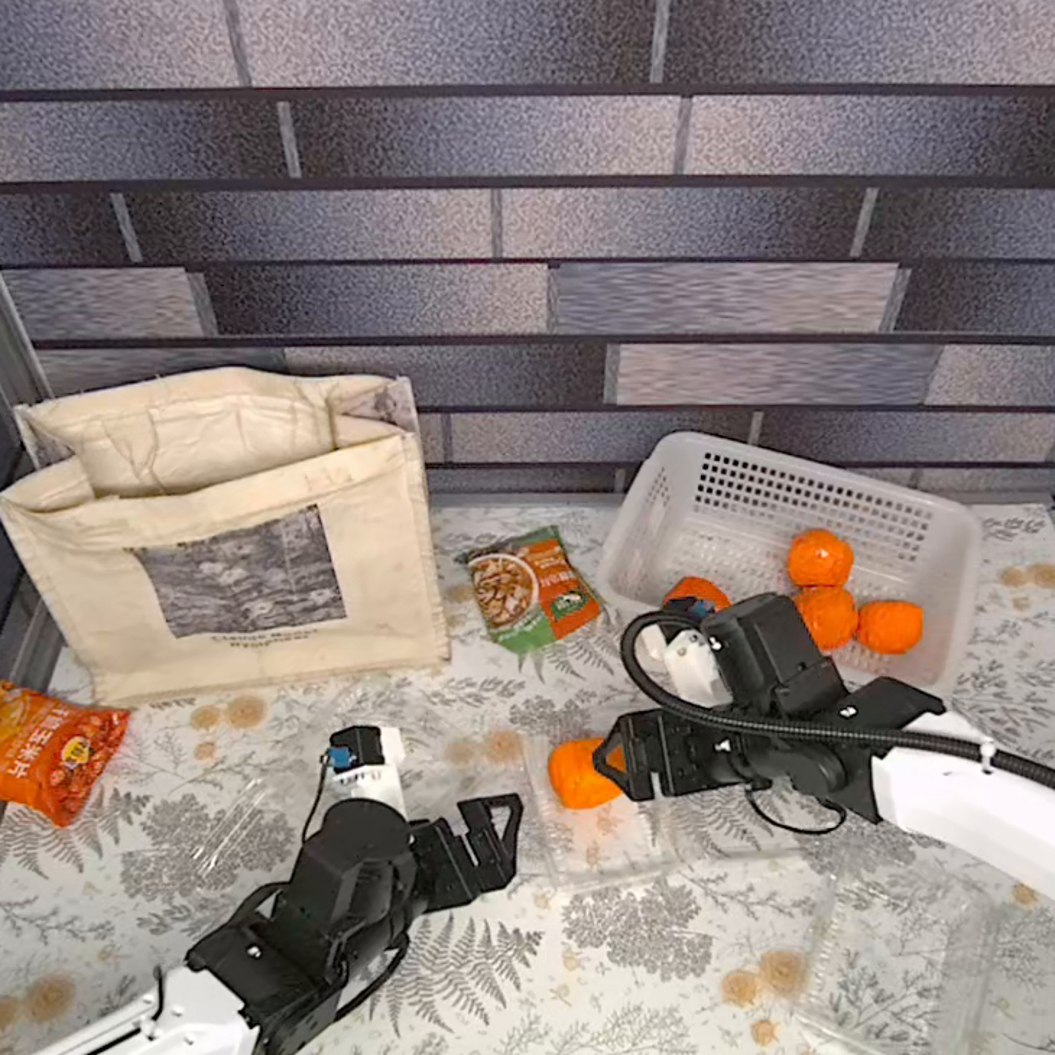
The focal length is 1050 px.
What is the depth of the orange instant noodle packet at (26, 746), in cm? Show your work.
Edge pixels: (10, 800), (43, 692)
Real span ≈ 10.6 cm
Span in pixels = √((43 - 10)² + (800 - 692)²) = 113 px
Depth = focal length · real span / span in pixels = 1050 · 10.6 / 113 = 98.5 cm
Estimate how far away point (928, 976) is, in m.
0.883
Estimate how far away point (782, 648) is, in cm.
68.4
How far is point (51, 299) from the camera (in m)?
1.066
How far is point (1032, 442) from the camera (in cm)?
122.3
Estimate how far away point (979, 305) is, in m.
1.091
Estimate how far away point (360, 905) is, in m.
0.654
